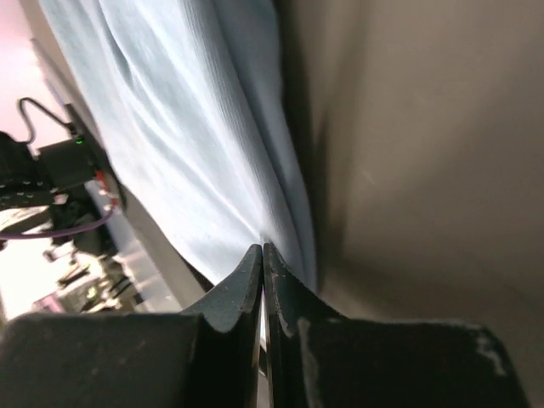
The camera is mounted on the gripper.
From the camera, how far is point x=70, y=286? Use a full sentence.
Point x=70, y=286 sits 278.3 centimetres from the camera.
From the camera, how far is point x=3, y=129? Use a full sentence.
Point x=3, y=129 sits 65.9 centimetres from the camera.
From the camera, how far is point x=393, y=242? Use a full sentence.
Point x=393, y=242 sits 9.4 centimetres from the camera.
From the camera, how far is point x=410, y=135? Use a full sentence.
Point x=410, y=135 sits 7.6 centimetres from the camera.
